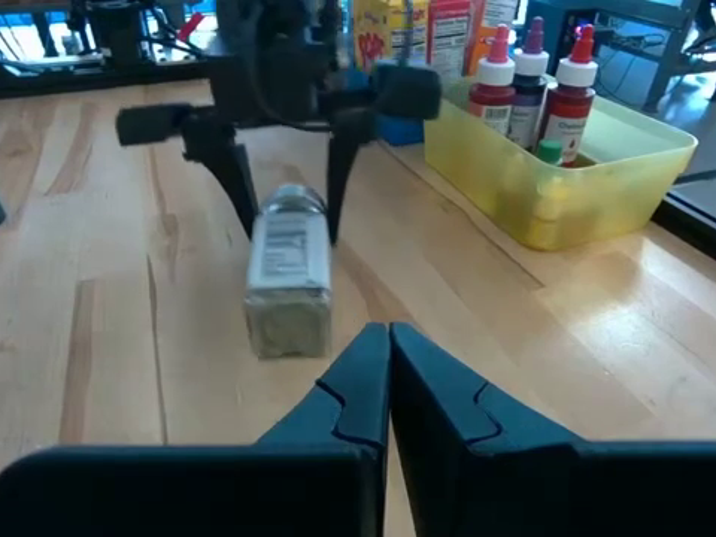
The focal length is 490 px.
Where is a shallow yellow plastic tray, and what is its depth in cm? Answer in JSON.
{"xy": [560, 208], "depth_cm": 30.9}
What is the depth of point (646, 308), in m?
0.290
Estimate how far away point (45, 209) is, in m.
0.378
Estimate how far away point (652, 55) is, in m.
2.789
